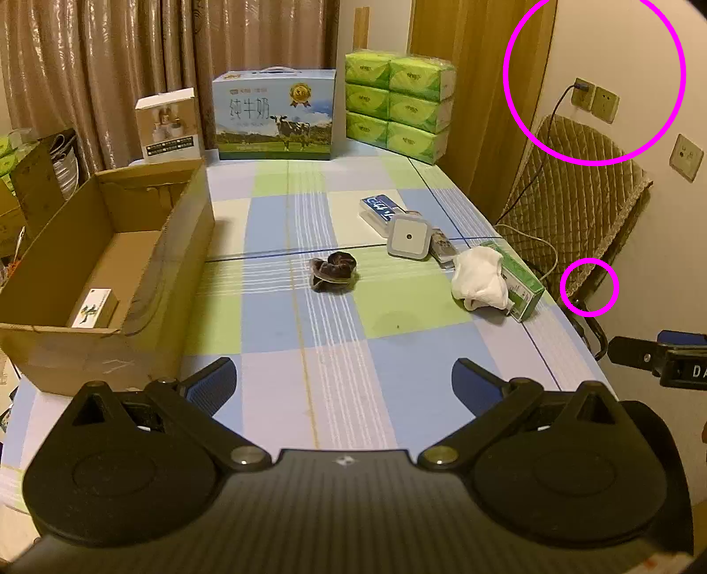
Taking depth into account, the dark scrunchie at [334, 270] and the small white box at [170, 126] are 50.5 cm apart.
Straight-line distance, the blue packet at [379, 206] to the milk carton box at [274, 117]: 34.0 cm.
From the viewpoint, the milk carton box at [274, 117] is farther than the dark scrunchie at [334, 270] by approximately 23.9 cm.
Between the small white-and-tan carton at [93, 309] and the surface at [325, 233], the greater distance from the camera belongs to the surface at [325, 233].
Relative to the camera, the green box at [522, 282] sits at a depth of 39.3 cm.
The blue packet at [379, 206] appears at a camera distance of 54.9 cm.
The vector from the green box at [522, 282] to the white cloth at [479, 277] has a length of 6.1 cm.
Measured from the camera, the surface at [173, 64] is 111.7 cm away.
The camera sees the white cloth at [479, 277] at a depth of 40.4 cm.
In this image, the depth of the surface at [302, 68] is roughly 135.8 cm.
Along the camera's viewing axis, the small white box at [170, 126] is 57.9 cm out.
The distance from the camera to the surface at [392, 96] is 70.0 cm.
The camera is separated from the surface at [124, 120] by 126.0 cm.
